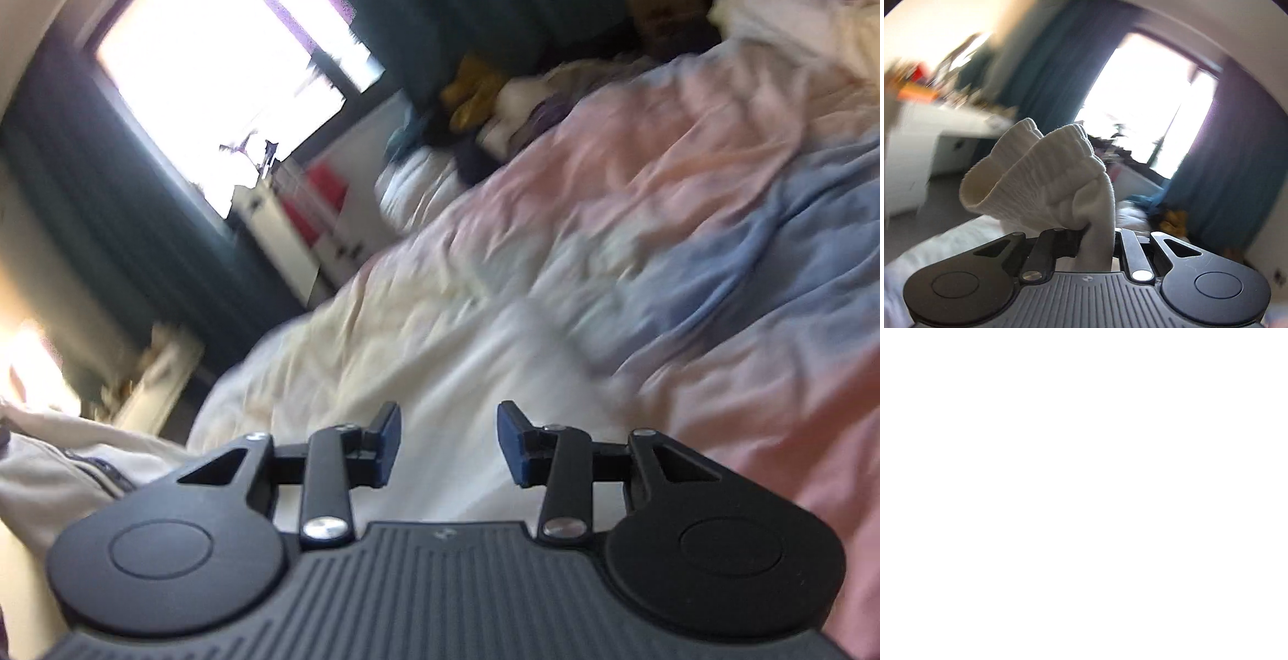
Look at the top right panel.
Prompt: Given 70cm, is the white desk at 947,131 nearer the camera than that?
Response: Nope

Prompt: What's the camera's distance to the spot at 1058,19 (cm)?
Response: Approximately 159.4cm

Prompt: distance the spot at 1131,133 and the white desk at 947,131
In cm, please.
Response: Approximately 161.6cm

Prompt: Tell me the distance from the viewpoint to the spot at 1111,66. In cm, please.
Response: Approximately 176.4cm

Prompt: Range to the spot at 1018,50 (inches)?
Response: Approximately 63.4in

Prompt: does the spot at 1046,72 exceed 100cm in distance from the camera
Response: Yep

